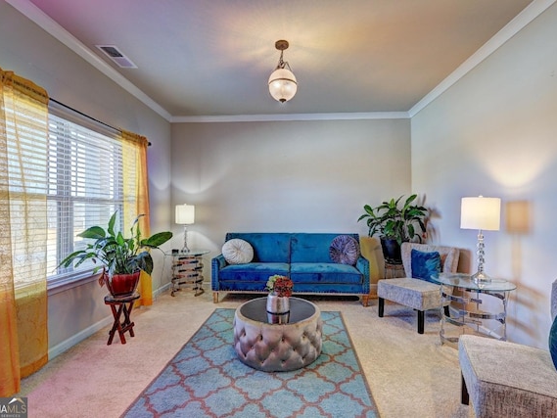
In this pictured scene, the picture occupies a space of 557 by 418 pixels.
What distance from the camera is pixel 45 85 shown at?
249cm

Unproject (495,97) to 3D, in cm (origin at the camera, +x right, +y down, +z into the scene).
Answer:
(213, -109, 280)

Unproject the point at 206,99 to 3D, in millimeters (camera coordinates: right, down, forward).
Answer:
(-1052, -1591, 4147)

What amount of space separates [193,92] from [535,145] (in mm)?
3794

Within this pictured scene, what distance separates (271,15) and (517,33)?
2152 mm

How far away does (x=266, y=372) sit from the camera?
2261 millimetres

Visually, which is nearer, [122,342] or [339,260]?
[122,342]

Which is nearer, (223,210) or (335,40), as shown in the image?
(335,40)

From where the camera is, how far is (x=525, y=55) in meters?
2.44

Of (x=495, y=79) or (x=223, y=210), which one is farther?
(x=223, y=210)

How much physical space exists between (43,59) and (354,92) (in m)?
3.39

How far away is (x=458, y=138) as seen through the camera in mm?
3412

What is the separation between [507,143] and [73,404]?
406cm

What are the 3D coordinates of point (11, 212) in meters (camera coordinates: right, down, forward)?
(-1.92, 0.03, 2.05)

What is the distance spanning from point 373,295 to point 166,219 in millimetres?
3544

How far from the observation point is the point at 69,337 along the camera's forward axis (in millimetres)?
2694

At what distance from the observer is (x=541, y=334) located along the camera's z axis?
7.43 feet

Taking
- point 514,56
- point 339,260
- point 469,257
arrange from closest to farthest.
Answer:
1. point 514,56
2. point 469,257
3. point 339,260

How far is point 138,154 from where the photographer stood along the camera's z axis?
12.4 feet

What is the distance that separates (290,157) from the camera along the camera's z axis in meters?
4.84

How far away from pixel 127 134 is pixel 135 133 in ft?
1.03

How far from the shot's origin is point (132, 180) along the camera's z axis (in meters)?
3.65

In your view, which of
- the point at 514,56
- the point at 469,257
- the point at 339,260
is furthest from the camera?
the point at 339,260
